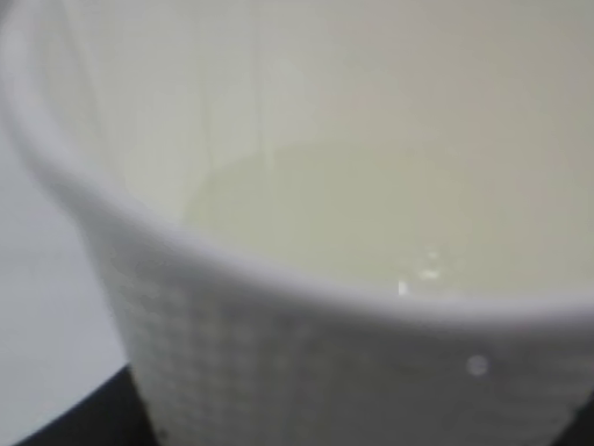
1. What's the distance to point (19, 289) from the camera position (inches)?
14.6 in.
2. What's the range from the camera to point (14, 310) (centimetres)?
35.8 cm.
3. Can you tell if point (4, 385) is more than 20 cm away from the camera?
Yes.
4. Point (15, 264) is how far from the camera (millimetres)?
387 mm.
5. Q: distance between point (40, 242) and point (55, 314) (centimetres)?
7.1 cm.
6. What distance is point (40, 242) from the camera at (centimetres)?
40.8 cm.
